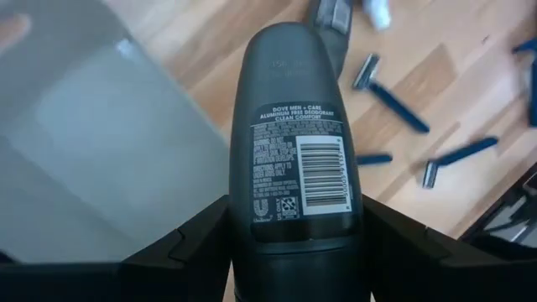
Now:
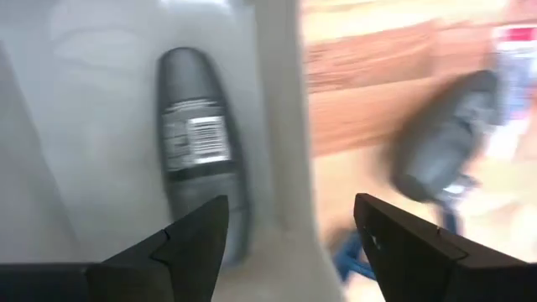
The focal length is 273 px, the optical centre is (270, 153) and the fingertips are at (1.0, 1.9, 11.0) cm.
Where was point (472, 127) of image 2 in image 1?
[339, 27]
